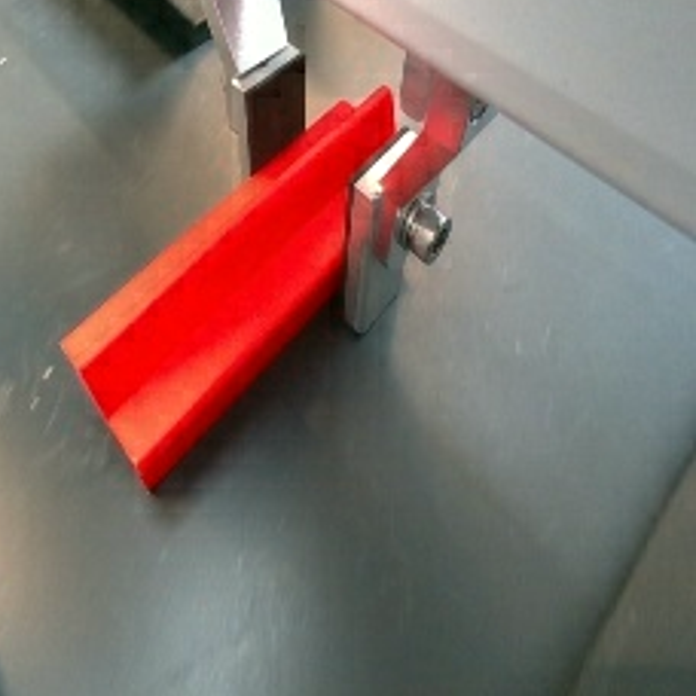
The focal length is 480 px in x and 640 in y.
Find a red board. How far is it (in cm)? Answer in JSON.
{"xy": [181, 340], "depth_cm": 12.8}
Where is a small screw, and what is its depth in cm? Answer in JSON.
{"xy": [422, 230], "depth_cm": 12.2}
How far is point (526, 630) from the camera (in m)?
0.103
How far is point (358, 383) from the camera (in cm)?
13.2
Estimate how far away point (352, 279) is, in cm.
13.3
